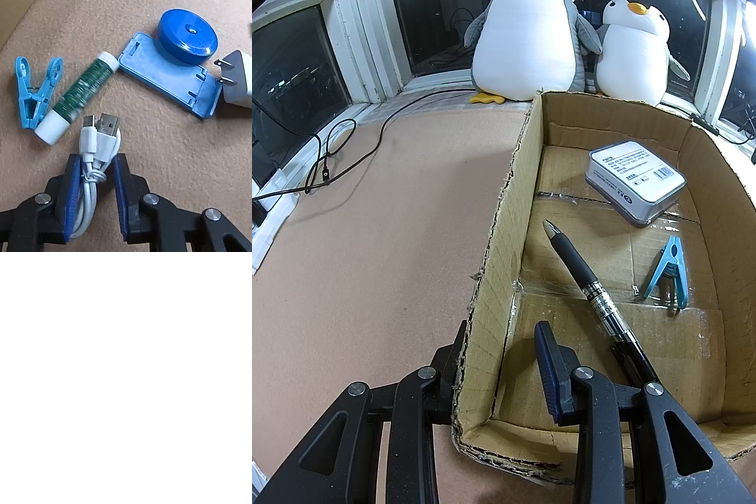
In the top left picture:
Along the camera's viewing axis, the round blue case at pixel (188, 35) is 0.13 metres out.
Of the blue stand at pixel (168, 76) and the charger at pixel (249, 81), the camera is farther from the blue stand.
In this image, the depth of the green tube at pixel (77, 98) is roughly 0.13 metres.
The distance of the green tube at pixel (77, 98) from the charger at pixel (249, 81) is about 0.11 metres.
